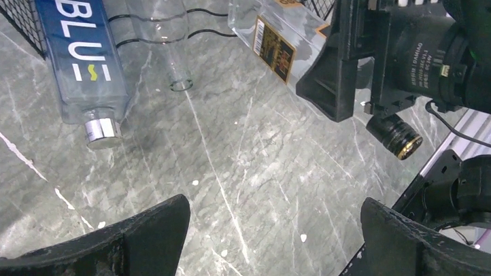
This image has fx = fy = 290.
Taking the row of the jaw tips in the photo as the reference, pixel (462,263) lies below it.
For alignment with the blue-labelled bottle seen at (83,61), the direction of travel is left.
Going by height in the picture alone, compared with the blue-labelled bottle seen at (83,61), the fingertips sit lower.
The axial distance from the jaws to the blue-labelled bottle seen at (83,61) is 17.6 cm.
